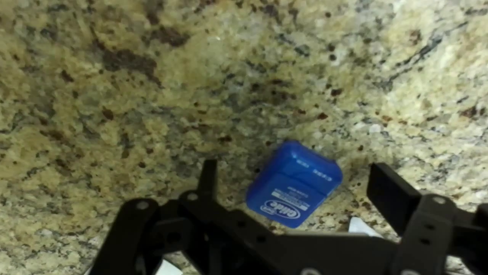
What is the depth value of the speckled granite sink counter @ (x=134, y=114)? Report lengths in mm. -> 159 millimeters
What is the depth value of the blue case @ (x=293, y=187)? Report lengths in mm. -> 160 millimeters
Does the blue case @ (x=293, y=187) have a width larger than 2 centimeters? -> Yes
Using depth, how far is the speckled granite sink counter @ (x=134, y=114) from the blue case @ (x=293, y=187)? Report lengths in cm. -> 10.0 centimeters
